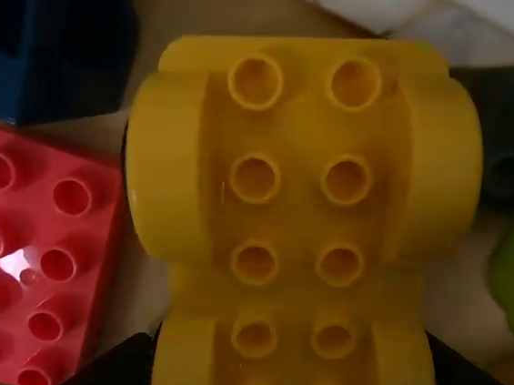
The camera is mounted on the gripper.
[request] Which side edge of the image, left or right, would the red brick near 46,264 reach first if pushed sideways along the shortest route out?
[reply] left
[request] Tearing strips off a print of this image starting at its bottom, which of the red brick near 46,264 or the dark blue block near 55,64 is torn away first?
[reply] the red brick
